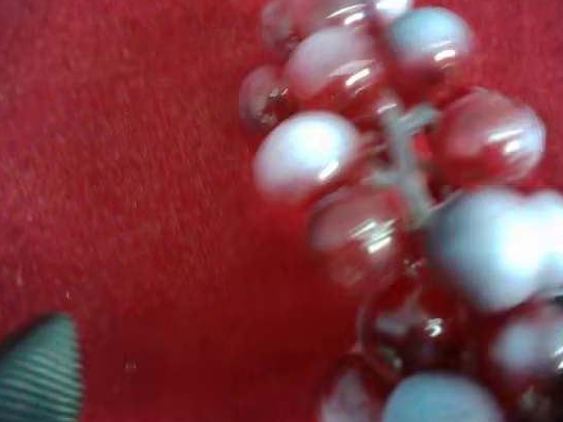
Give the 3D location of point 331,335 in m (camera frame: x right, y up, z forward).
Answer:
(0.016, -0.039, 0.201)

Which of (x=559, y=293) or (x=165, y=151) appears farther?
(x=165, y=151)

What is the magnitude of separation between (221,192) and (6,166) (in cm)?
6.4

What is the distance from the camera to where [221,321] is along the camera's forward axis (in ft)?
0.652

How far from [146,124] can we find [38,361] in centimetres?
10.5

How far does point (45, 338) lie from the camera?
0.106 metres

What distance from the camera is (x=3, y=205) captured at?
0.634 feet

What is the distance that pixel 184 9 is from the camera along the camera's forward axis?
0.637 ft

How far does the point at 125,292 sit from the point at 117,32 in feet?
0.259

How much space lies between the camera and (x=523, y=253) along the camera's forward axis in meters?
0.108

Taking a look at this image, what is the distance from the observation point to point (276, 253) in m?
0.199

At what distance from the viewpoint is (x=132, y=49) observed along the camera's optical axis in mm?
194

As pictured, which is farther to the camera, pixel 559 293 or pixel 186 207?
pixel 186 207

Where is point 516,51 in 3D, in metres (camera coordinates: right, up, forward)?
(0.075, 0.051, 0.202)

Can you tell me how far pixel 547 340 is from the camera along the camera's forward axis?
106 millimetres

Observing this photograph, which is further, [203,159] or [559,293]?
[203,159]

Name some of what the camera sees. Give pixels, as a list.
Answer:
- grapes [413, 213]

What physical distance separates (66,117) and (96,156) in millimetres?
14
